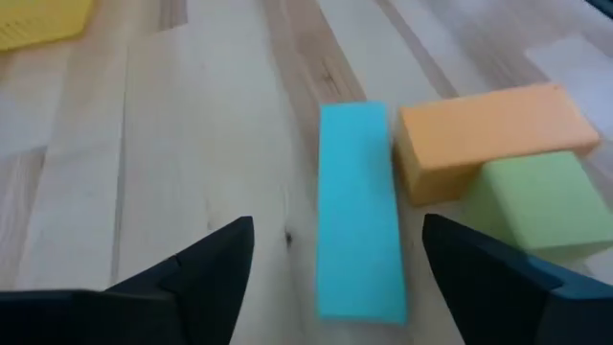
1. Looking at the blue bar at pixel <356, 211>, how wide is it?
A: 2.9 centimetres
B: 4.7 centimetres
A
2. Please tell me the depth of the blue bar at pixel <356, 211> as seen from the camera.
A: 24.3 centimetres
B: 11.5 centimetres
B
